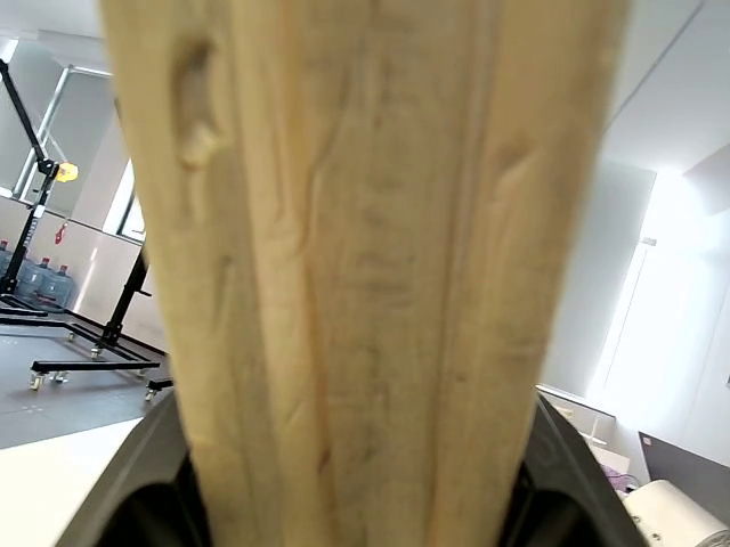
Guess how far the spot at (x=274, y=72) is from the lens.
39 mm
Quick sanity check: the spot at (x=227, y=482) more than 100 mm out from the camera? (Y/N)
N
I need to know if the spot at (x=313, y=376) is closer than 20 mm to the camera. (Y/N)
N
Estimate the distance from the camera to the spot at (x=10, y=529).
265 mm
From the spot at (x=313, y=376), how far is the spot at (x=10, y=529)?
390 mm
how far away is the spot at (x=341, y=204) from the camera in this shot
43 mm
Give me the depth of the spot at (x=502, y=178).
42 mm
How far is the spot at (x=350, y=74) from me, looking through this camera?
38 mm
